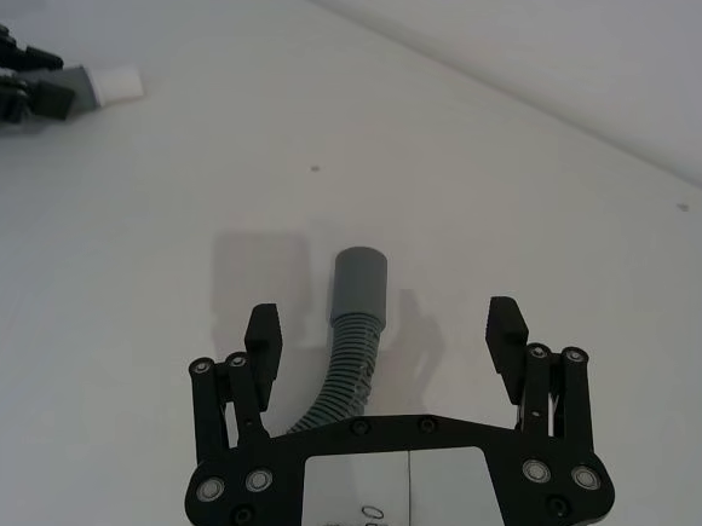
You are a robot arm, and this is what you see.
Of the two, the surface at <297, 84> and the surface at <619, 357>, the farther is the surface at <297, 84>.
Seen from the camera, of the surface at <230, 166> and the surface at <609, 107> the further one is the surface at <609, 107>.
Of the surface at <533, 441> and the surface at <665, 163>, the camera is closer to the surface at <533, 441>.
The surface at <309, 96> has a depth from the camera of 340 millimetres.
